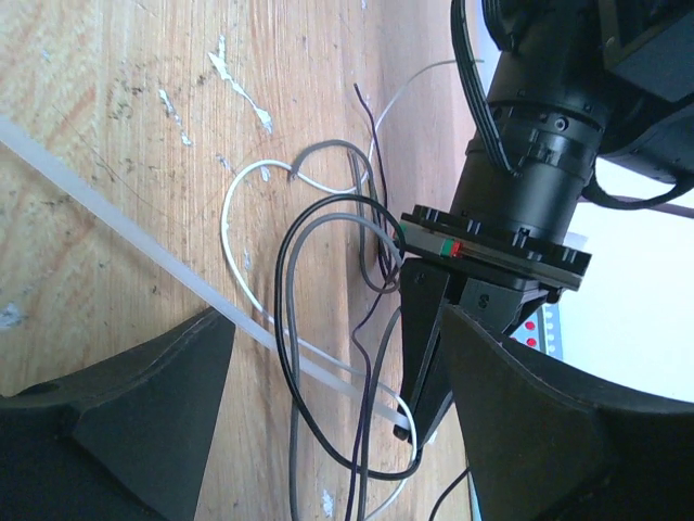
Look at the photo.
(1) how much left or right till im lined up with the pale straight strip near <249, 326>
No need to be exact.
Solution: 0.03 meters left
